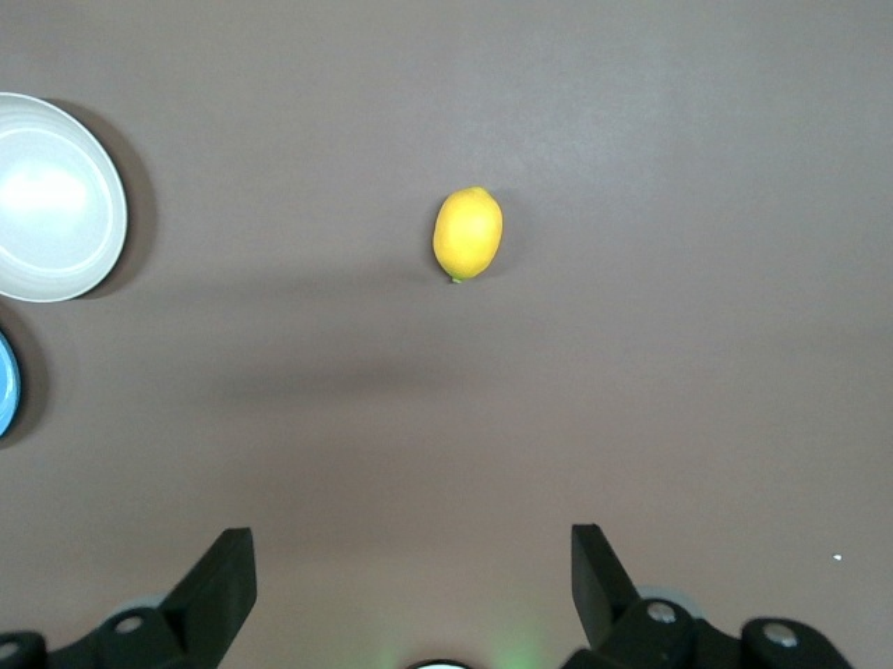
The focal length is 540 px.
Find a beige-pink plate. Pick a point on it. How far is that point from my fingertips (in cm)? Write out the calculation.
Where the fingertips would meet: at (414, 533), depth ~ 16.4 cm
Beige-pink plate: at (49, 195), depth ~ 53.9 cm
Ahead = object depth - fingertip depth = 53.9 - 16.4 = 37.5 cm
Right of the fingertips ~ -39.3 cm
Down from the fingertips ~ -20.2 cm
Distance = sqrt(ahead**2 + right**2 + down**2) = sqrt(37.5**2 + (-39.3)**2 + (-20.2)**2) = 58.0 cm
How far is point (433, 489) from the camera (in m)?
0.620
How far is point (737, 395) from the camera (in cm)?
58.2
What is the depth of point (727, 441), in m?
0.595
